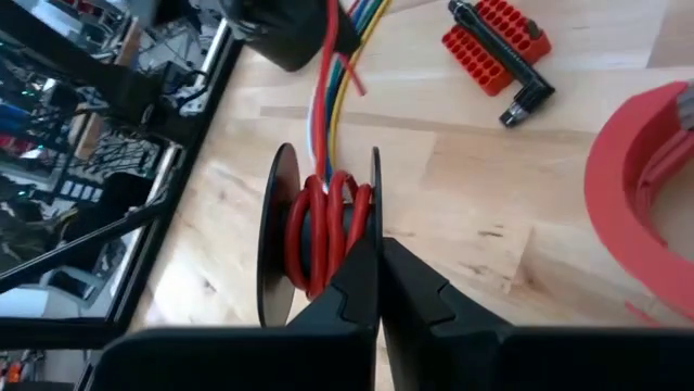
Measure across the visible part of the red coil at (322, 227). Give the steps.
Actual span ≈ 4.4 cm
Endpoints: (292, 281), (352, 176)
Span in the image = sqrt((352 - 292)^2 + (281 - 176)^2) = 121 px
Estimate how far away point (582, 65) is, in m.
0.198
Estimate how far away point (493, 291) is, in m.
0.194
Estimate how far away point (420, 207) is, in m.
0.246
